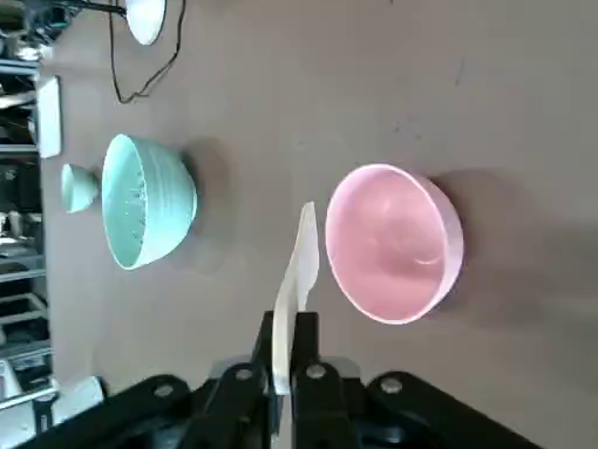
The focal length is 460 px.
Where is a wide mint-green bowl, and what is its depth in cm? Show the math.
Location: (149, 194)
Edges: (149, 141), (149, 263)
Apparent size = 263 - 141 = 122 px
Actual size: about 17.0 cm
Distance from the camera = focal length * actual size / apparent size = 460 * 17.0 / 122 = 64.1 cm
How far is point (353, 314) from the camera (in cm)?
44.4
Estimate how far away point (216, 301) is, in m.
0.66
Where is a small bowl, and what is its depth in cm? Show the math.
Location: (79, 182)
Edges: (79, 167), (79, 210)
Apparent size = 210 - 167 = 43 px
Actual size: about 10.3 cm
Distance from the camera = focal length * actual size / apparent size = 460 * 10.3 / 43 = 110.2 cm
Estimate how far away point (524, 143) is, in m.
0.31
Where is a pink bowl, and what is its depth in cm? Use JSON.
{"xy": [394, 237], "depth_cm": 38.5}
